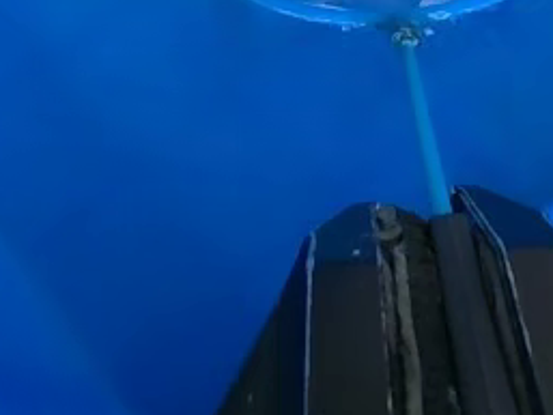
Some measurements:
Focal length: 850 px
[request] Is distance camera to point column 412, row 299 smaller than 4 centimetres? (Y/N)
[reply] N
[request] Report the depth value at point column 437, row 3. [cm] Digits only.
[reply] 16.7
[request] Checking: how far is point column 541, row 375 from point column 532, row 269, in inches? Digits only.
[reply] 0.4
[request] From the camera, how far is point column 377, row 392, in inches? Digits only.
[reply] 2.4
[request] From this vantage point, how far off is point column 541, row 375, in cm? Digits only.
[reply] 6.1
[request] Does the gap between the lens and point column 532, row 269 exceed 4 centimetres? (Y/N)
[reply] Y
